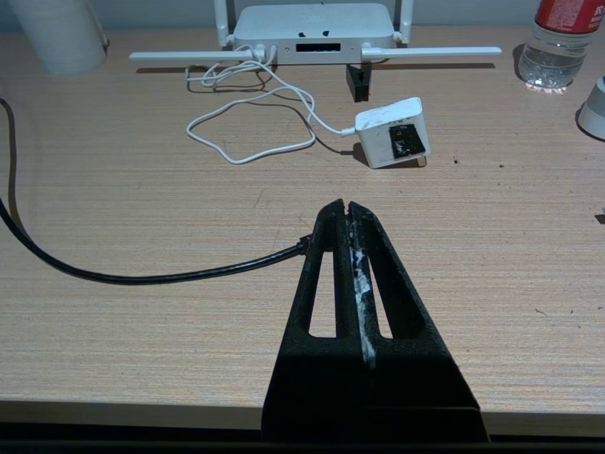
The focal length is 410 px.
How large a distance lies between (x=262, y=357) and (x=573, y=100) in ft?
1.51

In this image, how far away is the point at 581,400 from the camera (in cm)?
23.4

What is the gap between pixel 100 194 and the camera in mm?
382

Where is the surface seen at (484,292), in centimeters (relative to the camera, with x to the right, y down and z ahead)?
(13.0, 4.7, 29.0)

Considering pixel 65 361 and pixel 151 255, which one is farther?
pixel 151 255

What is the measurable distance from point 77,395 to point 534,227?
0.35 metres

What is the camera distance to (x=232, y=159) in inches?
16.29

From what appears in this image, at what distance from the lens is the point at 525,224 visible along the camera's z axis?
0.34m

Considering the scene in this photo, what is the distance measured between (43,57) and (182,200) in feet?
1.14

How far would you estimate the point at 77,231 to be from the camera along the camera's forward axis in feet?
1.14

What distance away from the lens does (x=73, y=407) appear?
25.3 cm

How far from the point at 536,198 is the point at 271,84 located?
1.081 feet

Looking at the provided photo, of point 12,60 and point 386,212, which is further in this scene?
point 12,60

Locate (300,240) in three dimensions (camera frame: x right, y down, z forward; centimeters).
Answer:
(-0.1, 1.1, 32.6)

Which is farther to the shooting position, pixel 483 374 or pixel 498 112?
pixel 498 112

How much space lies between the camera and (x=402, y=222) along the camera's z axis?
1.122 ft

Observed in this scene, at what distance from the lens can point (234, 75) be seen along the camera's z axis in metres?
0.53
